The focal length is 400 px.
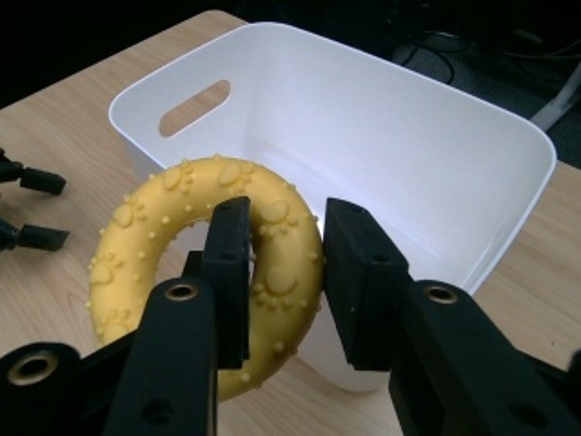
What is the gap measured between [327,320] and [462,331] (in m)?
0.161

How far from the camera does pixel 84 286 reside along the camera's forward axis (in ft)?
1.118

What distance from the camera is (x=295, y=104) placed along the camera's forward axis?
0.384 m

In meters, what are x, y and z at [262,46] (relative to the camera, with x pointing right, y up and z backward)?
(-0.025, 0.153, -0.349)

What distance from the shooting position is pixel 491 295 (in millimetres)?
351

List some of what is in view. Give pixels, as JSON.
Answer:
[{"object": "ring", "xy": [285, 280]}]

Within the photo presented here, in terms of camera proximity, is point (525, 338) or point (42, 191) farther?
point (42, 191)

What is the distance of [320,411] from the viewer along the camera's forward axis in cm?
28.7

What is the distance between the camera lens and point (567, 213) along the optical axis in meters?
0.410

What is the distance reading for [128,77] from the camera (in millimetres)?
542

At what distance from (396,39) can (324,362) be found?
5.442 feet

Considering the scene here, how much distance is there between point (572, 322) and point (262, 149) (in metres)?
0.317

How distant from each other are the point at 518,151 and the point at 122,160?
0.383m

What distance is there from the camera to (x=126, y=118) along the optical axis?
283mm

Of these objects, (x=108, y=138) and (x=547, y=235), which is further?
(x=108, y=138)

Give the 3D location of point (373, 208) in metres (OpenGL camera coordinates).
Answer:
(0.079, 0.010, -0.390)

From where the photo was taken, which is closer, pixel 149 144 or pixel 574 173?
pixel 149 144

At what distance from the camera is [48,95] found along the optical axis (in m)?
0.515
